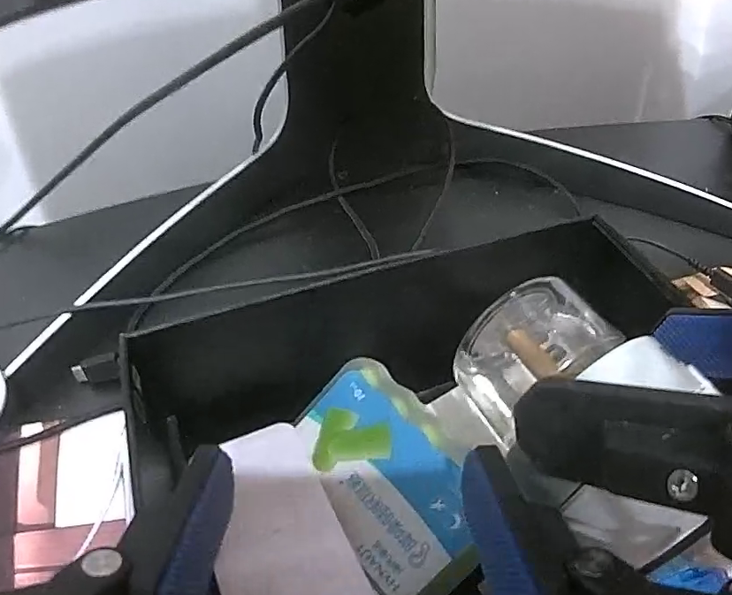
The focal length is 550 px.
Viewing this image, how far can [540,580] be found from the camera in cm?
7.0

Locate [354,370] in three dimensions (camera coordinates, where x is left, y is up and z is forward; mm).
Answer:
(4, -25, 184)

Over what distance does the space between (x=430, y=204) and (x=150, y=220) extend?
184 millimetres

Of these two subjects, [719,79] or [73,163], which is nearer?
[73,163]

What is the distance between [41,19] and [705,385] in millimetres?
522

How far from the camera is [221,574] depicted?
0.443ft

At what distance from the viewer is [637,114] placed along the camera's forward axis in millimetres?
623

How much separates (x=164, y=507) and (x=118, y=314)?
0.191m

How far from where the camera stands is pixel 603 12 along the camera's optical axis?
1.682ft

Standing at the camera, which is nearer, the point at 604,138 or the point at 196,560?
the point at 196,560

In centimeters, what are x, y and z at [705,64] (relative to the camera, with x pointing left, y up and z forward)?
(-47.3, 32.6, 59.5)

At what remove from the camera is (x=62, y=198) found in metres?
0.485

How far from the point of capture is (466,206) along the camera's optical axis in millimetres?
335

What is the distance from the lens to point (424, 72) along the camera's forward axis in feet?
1.094

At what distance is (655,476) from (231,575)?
116mm

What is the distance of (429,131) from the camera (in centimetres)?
35.3

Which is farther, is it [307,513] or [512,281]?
[512,281]
